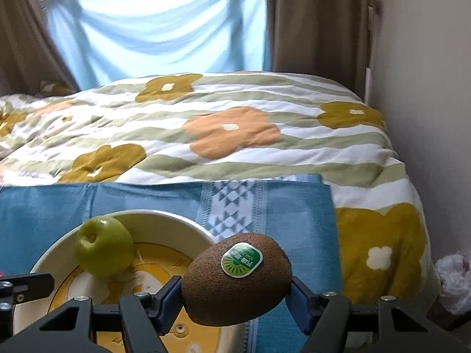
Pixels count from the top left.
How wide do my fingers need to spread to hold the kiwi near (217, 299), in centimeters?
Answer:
5.6 centimetres
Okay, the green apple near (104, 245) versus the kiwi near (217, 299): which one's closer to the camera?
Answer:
the kiwi
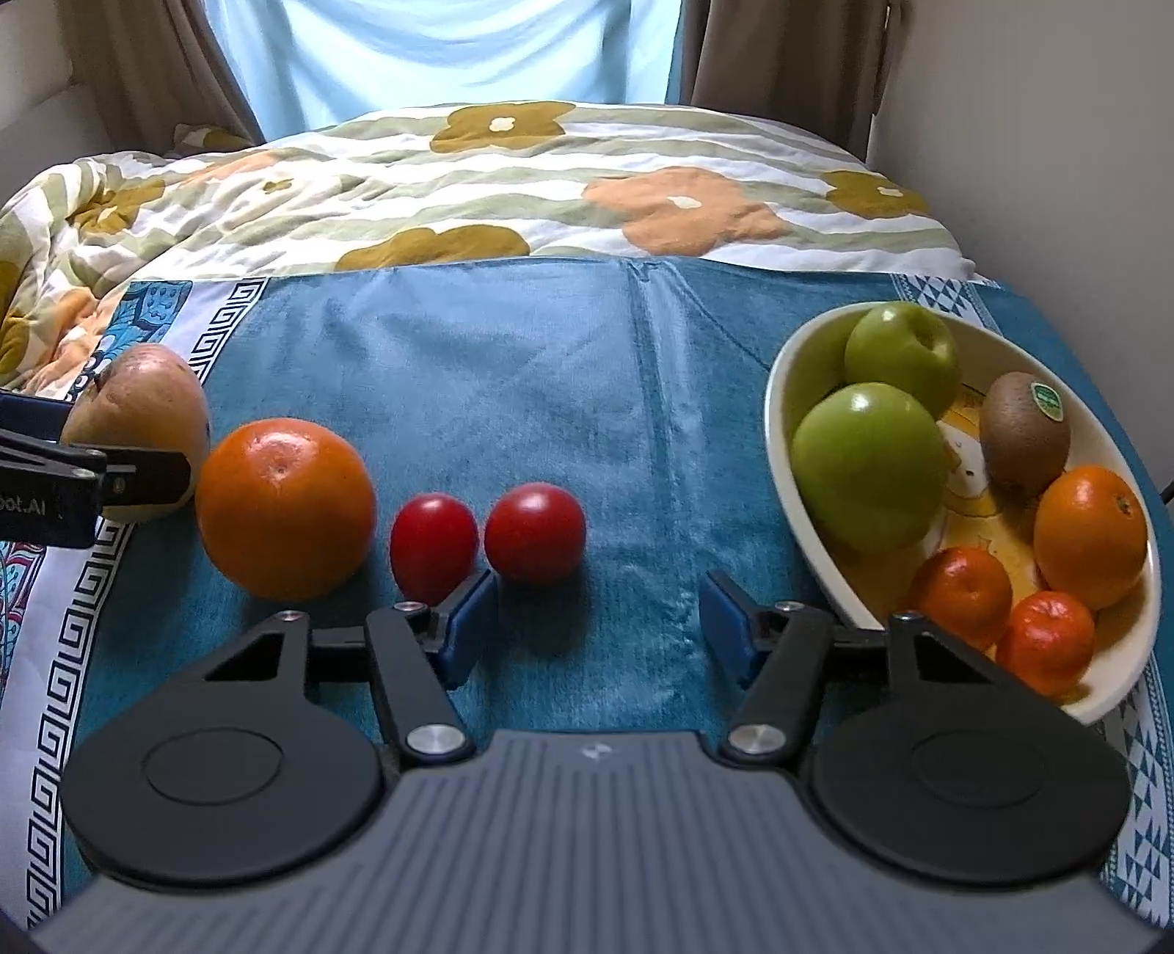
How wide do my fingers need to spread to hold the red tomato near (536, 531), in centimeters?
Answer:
3.1 centimetres
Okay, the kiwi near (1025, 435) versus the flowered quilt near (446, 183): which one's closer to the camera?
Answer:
the kiwi
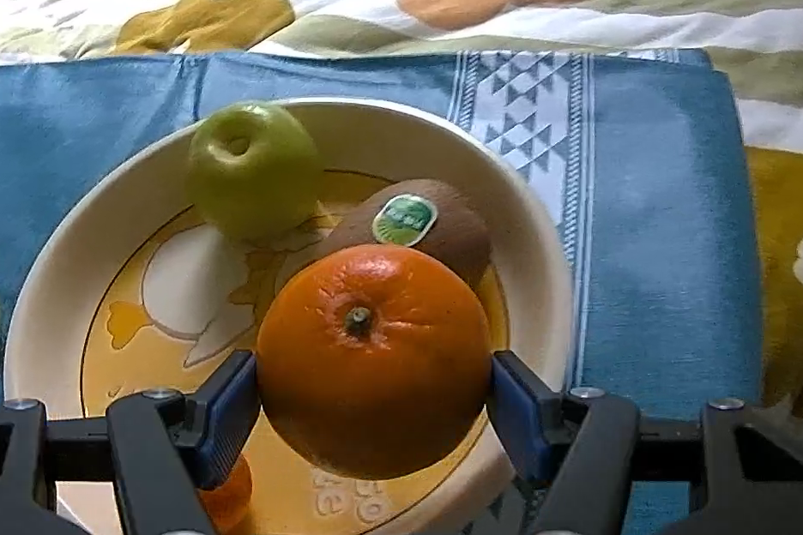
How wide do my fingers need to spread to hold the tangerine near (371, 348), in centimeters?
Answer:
4.8 centimetres
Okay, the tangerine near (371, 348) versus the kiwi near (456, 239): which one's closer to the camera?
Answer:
the tangerine
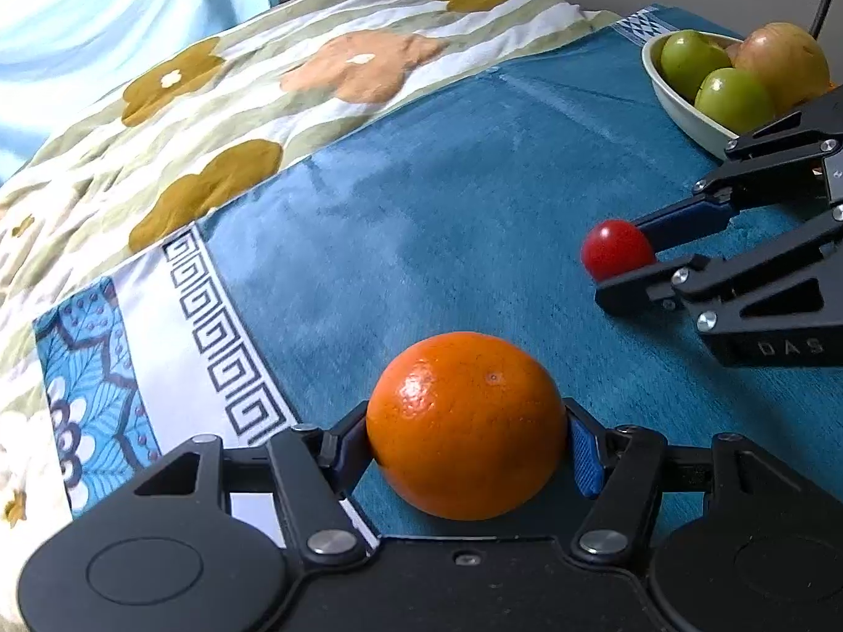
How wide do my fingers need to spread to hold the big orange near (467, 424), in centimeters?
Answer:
5.3 centimetres
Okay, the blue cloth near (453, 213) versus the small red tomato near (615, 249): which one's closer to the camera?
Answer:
the small red tomato
